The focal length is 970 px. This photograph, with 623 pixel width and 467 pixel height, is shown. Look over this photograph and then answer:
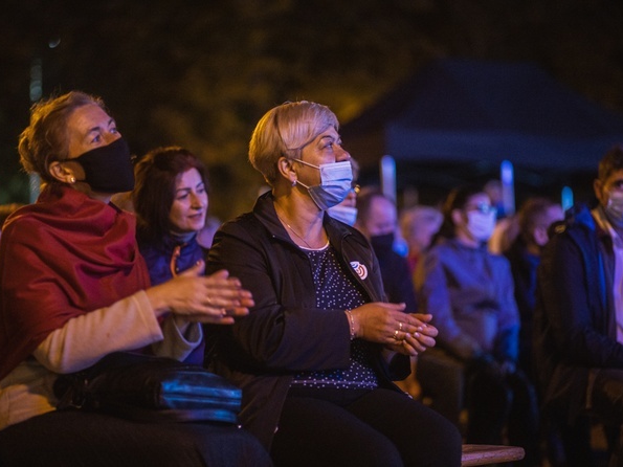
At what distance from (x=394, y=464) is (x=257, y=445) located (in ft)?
2.07

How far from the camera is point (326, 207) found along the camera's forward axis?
15.7ft

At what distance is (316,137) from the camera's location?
4750 millimetres

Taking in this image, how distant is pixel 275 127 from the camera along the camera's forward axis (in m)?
4.75

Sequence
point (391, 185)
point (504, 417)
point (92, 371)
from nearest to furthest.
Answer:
point (92, 371) < point (504, 417) < point (391, 185)

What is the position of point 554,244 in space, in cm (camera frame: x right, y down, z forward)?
(151, 7, 607)

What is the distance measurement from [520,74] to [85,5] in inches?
305

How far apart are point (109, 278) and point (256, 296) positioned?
675mm

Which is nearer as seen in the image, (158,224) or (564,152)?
(158,224)

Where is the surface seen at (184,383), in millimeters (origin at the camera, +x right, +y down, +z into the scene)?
(-465, 552, 3579)

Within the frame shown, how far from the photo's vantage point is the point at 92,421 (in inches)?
144

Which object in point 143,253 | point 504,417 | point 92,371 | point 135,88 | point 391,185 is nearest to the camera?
point 92,371

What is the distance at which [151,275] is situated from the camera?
18.3ft

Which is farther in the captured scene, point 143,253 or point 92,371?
point 143,253

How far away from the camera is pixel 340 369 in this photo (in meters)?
4.34

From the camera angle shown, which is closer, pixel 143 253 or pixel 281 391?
pixel 281 391

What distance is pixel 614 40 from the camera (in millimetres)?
22613

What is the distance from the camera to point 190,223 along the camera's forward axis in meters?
5.82

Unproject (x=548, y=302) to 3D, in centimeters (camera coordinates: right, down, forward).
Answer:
(148, 43, 608)

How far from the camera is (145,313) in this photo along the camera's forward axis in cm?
358

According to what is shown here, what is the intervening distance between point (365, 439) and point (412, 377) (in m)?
4.20

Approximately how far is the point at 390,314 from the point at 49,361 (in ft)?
4.79

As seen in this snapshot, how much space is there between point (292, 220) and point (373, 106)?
960cm
